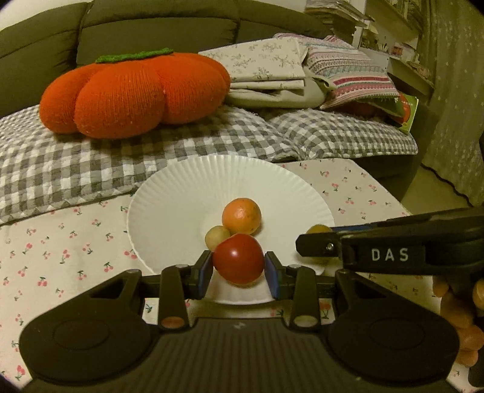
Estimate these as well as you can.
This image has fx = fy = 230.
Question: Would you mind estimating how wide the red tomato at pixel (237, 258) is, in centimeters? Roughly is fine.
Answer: approx. 3 cm

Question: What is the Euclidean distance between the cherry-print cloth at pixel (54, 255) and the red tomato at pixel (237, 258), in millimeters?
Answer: approx. 210 mm

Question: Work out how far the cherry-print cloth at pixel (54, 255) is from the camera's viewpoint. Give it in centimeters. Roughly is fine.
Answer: approx. 18 cm

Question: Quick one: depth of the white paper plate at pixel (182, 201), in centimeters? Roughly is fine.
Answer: approx. 26 cm

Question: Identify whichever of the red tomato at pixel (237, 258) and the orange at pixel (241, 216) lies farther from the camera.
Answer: the orange

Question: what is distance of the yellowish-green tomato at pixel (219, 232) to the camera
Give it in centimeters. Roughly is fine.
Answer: approx. 21 cm

